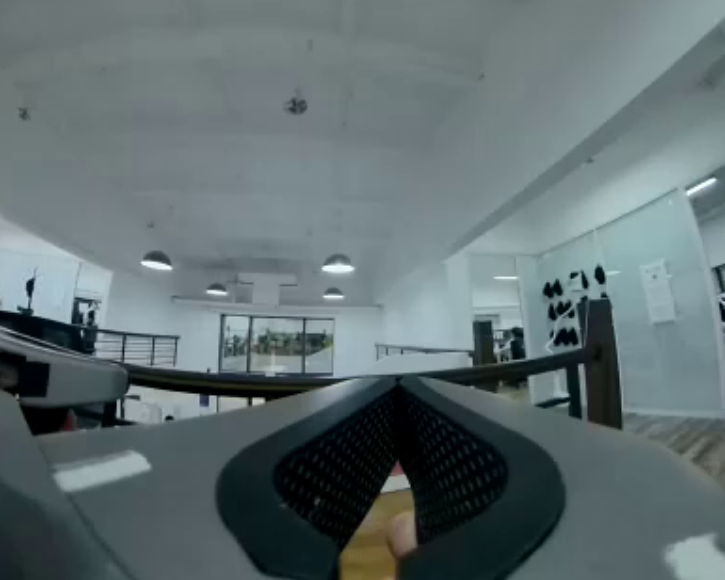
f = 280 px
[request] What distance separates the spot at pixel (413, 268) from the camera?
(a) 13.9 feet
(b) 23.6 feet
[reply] a
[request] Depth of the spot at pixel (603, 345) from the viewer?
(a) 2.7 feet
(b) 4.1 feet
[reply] b
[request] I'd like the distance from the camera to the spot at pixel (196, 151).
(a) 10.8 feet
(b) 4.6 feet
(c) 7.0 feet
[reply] a
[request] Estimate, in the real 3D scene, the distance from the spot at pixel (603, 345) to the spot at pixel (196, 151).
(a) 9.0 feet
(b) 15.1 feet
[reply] b
